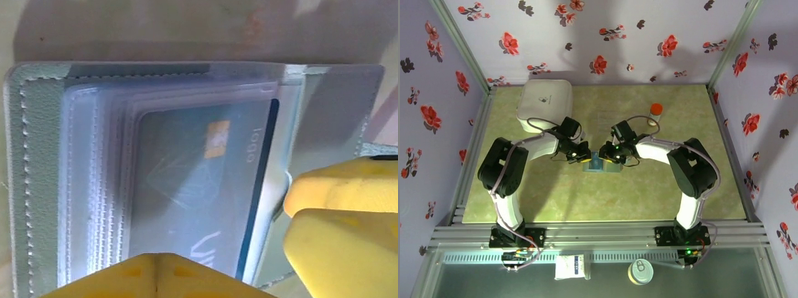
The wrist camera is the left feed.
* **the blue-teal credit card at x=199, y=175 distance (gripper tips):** 1.1 inches
